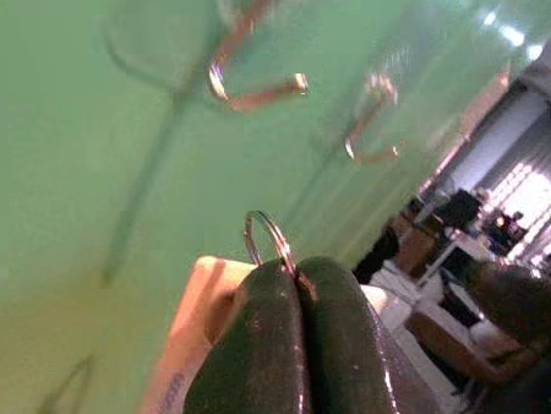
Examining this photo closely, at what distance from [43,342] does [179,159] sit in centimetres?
5.9

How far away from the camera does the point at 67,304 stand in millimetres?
123

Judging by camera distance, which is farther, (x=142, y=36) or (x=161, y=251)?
(x=161, y=251)

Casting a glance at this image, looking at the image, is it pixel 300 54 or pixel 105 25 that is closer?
pixel 105 25

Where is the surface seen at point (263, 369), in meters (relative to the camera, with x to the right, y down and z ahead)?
(-0.002, 0.021, 0.063)

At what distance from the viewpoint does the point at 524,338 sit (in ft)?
0.732

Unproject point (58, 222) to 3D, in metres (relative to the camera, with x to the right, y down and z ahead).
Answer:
(-0.046, 0.003, 0.103)

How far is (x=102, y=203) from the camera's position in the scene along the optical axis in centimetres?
11.1

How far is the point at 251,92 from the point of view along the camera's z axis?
0.419ft

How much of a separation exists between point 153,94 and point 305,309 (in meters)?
0.054

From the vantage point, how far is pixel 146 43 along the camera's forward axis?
0.092m

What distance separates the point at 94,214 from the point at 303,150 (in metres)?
0.085

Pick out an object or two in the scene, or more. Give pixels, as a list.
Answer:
- key ring (268,235)

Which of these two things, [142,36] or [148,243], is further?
[148,243]

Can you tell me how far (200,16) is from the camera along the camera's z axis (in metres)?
0.098

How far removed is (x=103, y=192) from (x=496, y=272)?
164mm

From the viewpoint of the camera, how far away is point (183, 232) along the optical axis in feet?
0.476

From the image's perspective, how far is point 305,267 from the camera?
0.325ft
